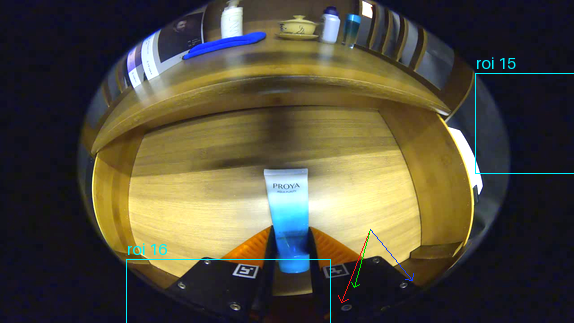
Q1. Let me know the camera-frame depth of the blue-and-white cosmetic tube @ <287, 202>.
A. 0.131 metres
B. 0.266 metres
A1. A.

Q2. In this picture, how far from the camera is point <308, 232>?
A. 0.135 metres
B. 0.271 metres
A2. A.

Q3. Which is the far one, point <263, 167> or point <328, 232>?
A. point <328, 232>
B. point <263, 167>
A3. B.

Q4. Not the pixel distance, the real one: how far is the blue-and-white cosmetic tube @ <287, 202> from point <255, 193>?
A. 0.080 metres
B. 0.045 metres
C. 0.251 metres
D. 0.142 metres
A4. B.

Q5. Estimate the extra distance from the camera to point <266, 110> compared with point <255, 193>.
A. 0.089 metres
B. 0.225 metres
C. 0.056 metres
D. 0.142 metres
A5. C.

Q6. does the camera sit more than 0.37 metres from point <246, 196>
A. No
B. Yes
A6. A.

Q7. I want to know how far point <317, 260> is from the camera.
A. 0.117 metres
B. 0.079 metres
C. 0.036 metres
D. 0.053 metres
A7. B.

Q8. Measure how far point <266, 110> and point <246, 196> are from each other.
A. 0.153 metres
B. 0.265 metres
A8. A.

